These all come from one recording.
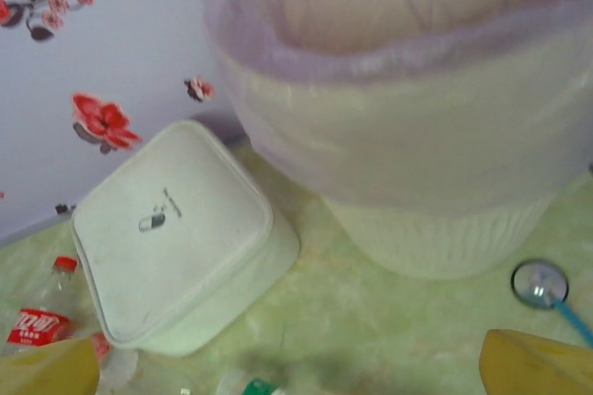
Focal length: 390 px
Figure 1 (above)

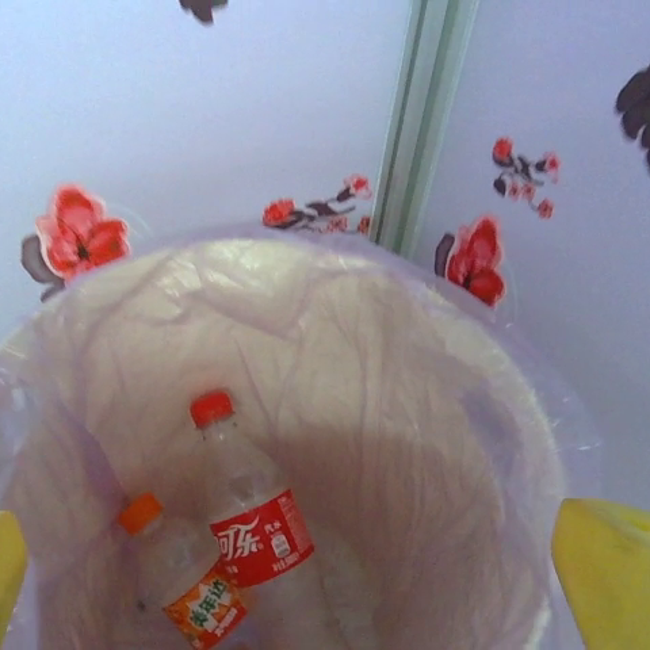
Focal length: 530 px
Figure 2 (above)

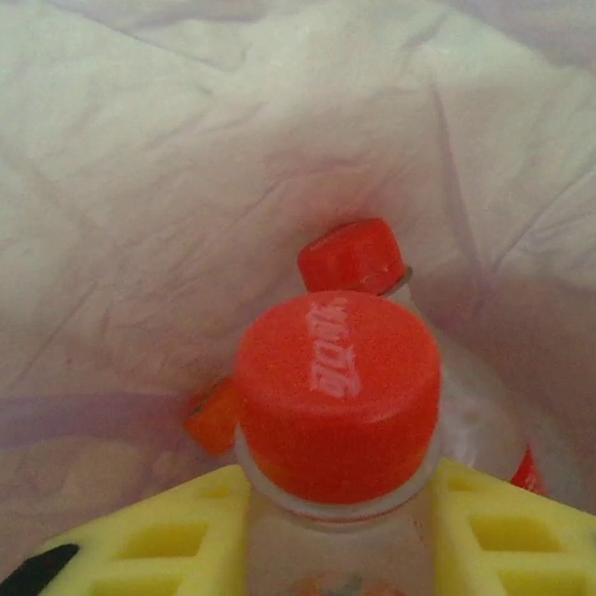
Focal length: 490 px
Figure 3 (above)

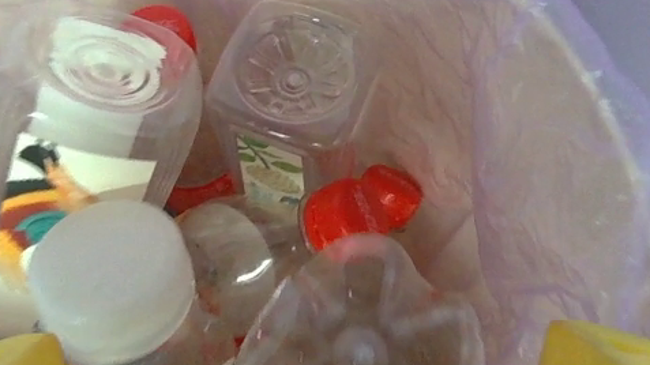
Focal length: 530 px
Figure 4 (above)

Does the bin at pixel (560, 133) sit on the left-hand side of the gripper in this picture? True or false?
False
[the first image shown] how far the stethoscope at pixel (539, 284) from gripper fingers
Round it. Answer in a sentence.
That's about 0.36 metres.
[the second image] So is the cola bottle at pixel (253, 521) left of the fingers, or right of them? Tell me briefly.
Left, that's it.
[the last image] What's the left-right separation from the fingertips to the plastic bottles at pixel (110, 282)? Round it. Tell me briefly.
Looks like 0.05 metres to the left.
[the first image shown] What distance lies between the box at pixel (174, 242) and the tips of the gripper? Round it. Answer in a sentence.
The box at pixel (174, 242) is 0.36 metres away.
